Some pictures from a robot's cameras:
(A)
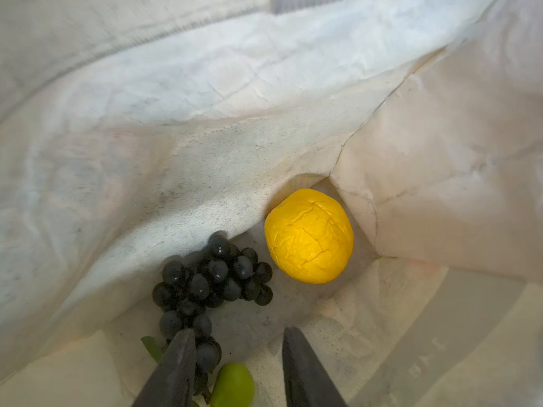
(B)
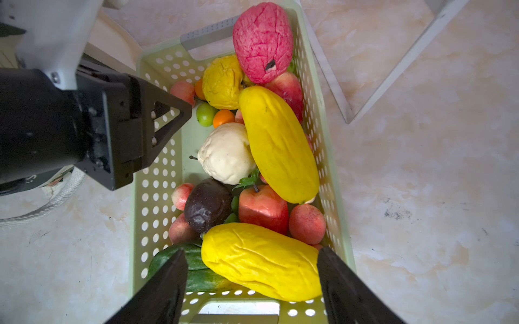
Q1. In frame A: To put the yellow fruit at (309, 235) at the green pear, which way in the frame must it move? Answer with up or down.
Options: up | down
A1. down

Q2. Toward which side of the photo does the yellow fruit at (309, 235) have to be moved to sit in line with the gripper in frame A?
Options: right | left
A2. left

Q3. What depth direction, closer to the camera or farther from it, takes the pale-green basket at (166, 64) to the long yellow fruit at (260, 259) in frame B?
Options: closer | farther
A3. closer

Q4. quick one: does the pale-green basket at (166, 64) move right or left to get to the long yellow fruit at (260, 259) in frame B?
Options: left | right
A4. right

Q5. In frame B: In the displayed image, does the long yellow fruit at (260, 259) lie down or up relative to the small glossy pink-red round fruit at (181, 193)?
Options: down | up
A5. down

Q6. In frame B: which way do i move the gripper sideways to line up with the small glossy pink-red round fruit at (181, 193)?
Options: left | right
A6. left

